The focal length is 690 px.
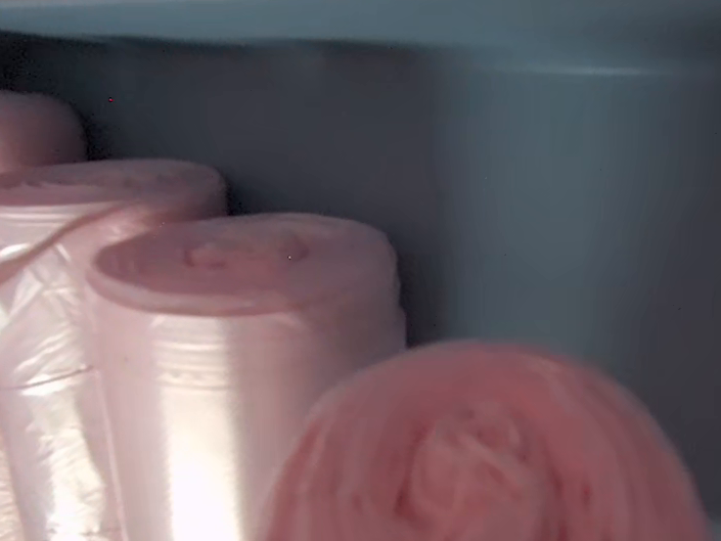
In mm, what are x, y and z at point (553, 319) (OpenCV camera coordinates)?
(33, 8, 111)

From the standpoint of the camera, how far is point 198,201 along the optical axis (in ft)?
0.445

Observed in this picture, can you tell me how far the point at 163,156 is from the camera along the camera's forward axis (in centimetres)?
16.7

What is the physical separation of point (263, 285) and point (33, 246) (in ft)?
0.156

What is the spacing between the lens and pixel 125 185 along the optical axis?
134 mm

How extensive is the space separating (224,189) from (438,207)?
45 mm

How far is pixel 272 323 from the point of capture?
0.100 metres

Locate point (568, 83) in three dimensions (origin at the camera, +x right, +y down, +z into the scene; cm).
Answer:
(3.2, -2.6, 10.1)

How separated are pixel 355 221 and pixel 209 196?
0.091 ft

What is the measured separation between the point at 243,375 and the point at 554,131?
0.057 meters

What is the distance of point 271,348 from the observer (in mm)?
101

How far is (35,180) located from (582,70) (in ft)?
0.338

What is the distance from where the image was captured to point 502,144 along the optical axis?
4.35 inches

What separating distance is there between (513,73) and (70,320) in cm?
8.6

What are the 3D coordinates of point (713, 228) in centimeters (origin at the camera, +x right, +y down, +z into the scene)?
(5.0, -0.6, 9.1)

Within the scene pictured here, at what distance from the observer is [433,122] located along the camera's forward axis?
11.8 centimetres

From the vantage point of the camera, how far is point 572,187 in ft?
0.341

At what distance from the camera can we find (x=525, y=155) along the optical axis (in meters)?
0.108
